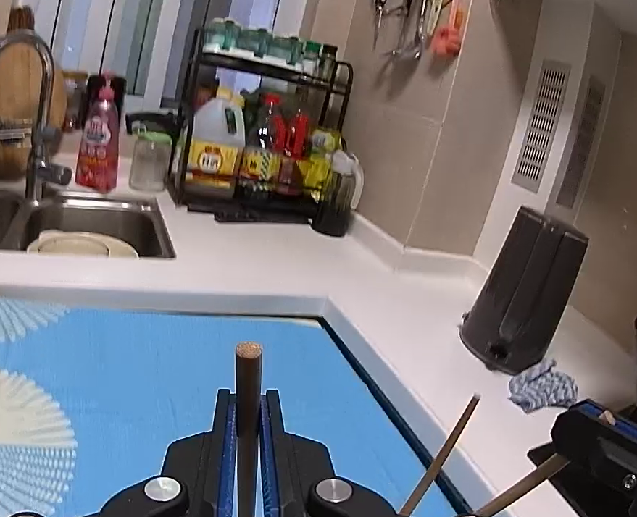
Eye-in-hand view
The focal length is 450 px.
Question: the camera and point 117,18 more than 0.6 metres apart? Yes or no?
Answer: yes

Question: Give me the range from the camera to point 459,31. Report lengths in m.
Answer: 0.777 metres

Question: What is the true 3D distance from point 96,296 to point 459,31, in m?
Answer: 0.811 metres

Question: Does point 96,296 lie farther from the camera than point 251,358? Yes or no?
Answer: yes

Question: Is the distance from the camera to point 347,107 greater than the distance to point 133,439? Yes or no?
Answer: yes

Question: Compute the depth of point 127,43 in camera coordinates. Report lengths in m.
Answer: 1.026 metres

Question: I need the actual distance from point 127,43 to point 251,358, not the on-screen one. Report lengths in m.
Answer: 1.207 metres

